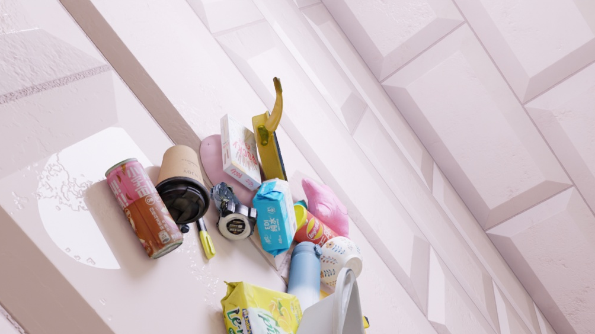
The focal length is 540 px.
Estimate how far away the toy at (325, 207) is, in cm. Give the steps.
Endpoints: (301, 181), (349, 229)
Actual size: about 16.6 cm
Apparent size = sqrt((349 - 301)^2 + (229 - 181)^2) = 68 px
Distance = focal length * actual size / apparent size = 540 * 16.6 / 68 = 131.8 cm
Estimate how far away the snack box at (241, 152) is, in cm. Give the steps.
Endpoints: (225, 114), (255, 190)
Actual size: about 16.4 cm
Apparent size = sqrt((255 - 225)^2 + (190 - 114)^2) = 82 px
Distance = focal length * actual size / apparent size = 540 * 16.4 / 82 = 108.0 cm
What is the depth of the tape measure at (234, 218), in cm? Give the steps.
Endpoints: (241, 204), (231, 240)
Actual size: about 6.9 cm
Apparent size = sqrt((241 - 231)^2 + (240 - 204)^2) = 37 px
Distance = focal length * actual size / apparent size = 540 * 6.9 / 37 = 100.7 cm
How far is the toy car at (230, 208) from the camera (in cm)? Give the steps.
Endpoints: (228, 185), (228, 239)
Actual size: about 10.3 cm
Apparent size = 239 - 185 = 54 px
Distance = focal length * actual size / apparent size = 540 * 10.3 / 54 = 103.0 cm
